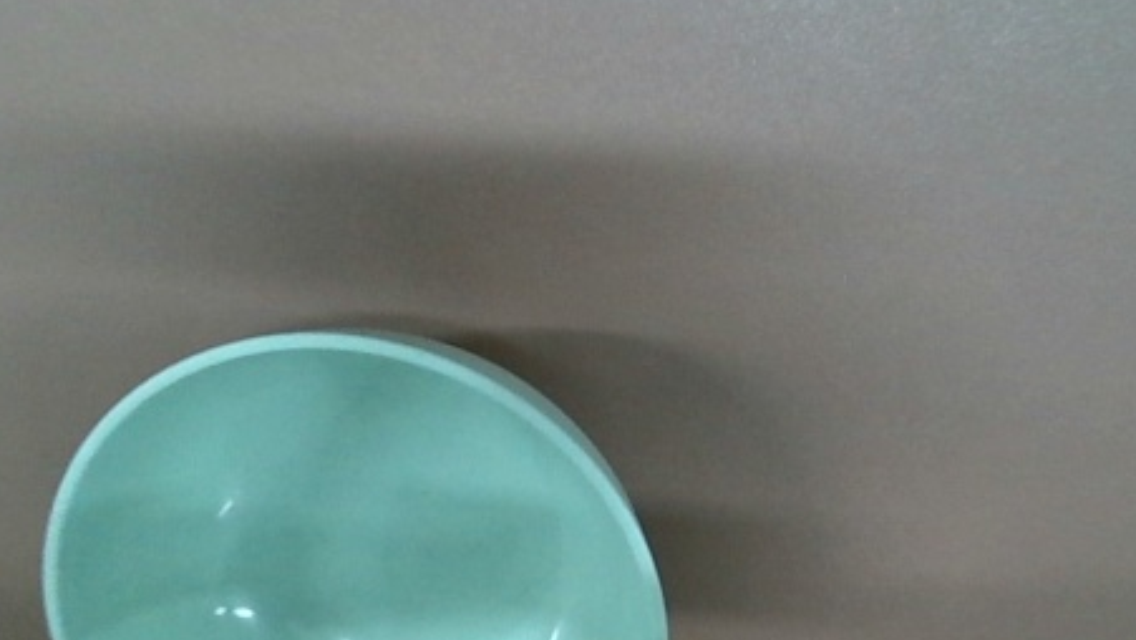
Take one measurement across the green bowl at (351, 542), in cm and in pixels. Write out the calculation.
True size: about 13.8 cm
Opposite edges: (46, 609), (663, 609)
Size in pixels = 663 - 46 = 617 px
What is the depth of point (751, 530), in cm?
24.7
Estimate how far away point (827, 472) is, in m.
0.241
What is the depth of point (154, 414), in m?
0.207
